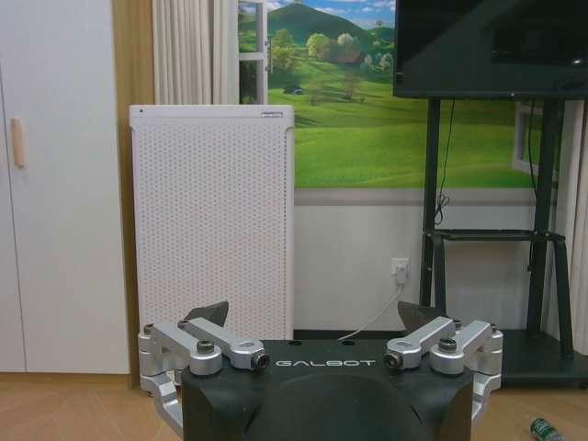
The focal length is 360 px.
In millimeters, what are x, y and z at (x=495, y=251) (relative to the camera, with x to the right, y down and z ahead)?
(975, 124, 1766)

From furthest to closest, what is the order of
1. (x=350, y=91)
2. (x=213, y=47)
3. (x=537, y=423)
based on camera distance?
1. (x=350, y=91)
2. (x=213, y=47)
3. (x=537, y=423)

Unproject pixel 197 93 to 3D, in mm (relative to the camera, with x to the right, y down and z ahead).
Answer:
(-436, -580, 1573)

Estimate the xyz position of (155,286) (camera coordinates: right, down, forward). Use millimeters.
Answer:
(-505, 216, 1290)

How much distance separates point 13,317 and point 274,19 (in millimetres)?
1651

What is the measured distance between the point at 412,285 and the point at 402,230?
0.283 m

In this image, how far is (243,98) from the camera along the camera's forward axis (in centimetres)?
171.3

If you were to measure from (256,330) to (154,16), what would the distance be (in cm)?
137.9

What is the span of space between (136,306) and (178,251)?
0.304 meters

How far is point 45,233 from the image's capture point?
4.281ft

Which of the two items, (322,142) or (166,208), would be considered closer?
(166,208)

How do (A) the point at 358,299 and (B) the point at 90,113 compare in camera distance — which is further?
(A) the point at 358,299

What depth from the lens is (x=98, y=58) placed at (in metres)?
1.229

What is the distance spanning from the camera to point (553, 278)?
1.699 metres

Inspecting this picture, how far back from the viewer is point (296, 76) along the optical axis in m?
1.697

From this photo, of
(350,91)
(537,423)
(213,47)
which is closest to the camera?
(537,423)

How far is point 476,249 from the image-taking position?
69.56 inches

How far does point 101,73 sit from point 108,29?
0.149 meters

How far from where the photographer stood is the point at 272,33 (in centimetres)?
167.7

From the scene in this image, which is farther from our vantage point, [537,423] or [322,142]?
[322,142]

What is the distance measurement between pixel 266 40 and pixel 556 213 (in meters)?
1.587

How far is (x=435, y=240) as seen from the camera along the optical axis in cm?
152.5

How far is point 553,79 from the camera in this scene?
1.442 metres
